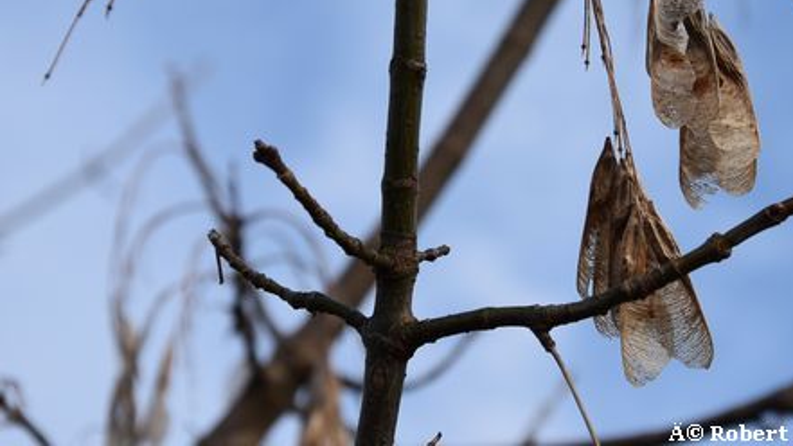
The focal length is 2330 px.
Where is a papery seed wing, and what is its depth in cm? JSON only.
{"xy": [721, 133], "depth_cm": 45.8}
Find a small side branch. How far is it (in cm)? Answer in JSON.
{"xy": [660, 274], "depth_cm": 41.7}
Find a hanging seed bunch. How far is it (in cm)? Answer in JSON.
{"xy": [694, 69], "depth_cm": 46.5}
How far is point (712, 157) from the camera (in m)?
0.46
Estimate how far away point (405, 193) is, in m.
0.44
